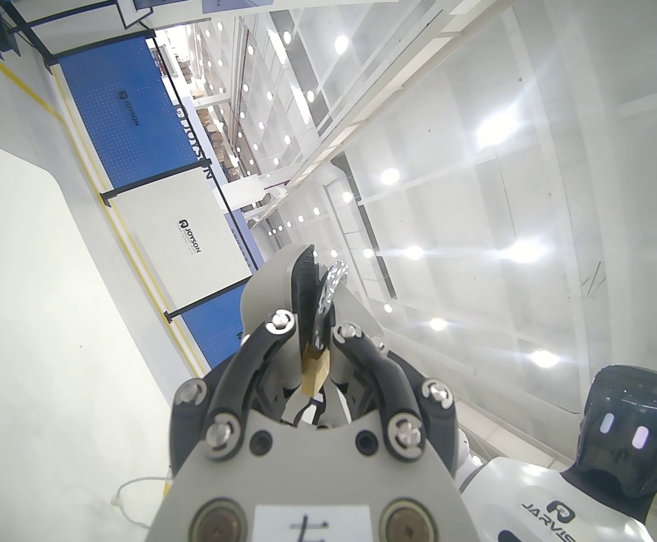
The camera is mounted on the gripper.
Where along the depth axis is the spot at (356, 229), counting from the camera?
The depth is 833.7 centimetres.
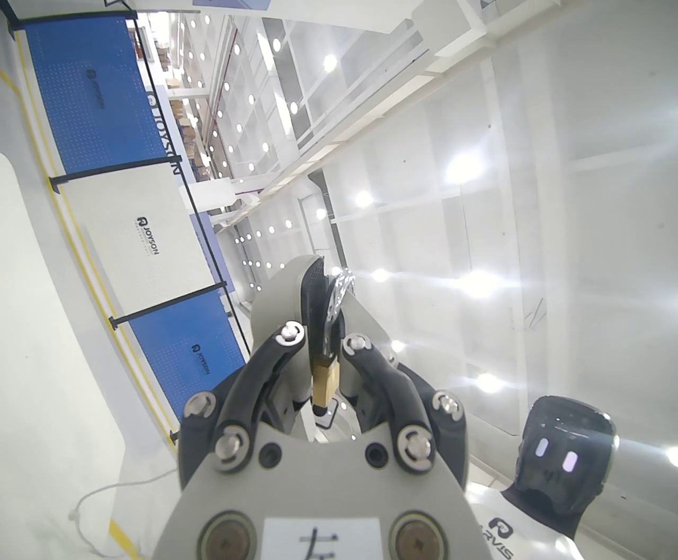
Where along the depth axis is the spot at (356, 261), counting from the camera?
The depth is 784.0 centimetres.
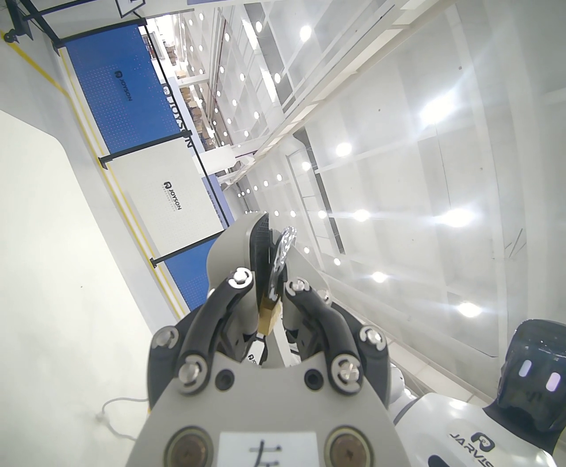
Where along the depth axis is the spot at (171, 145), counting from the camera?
The depth is 249.9 centimetres.
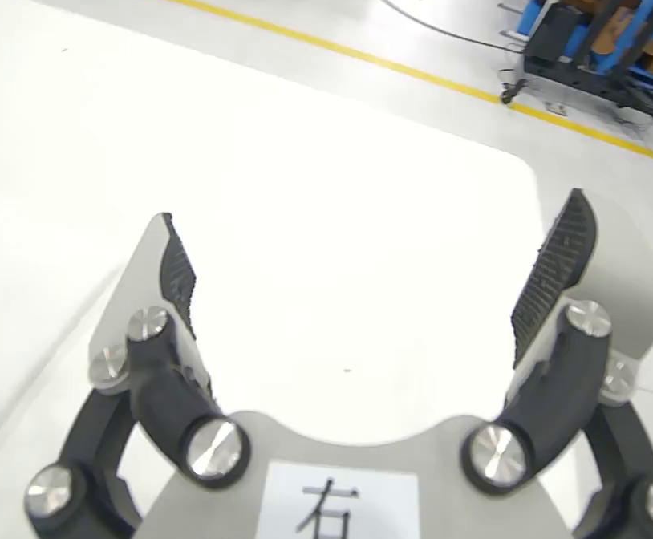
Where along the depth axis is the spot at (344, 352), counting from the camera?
The depth is 28.3 centimetres.
